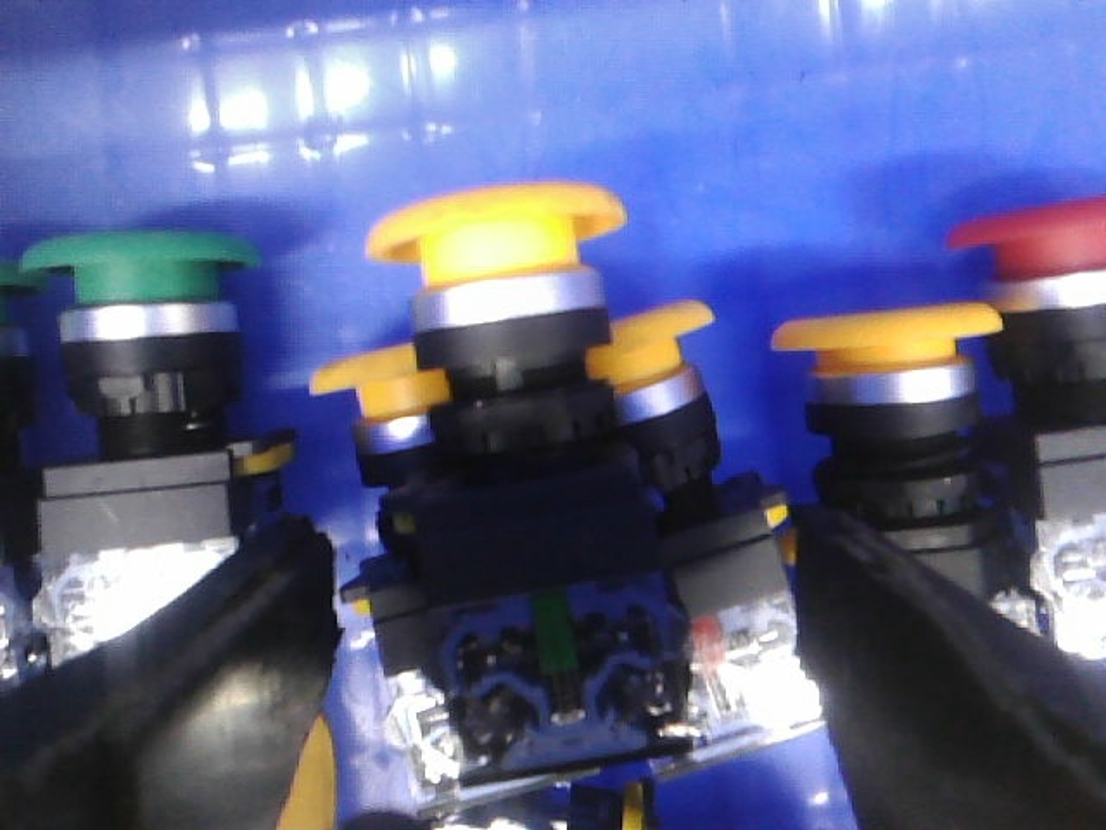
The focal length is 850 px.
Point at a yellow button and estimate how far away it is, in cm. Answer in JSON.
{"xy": [508, 229], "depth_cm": 11.9}
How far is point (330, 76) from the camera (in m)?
0.18
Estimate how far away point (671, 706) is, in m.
0.12
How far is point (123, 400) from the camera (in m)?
0.15
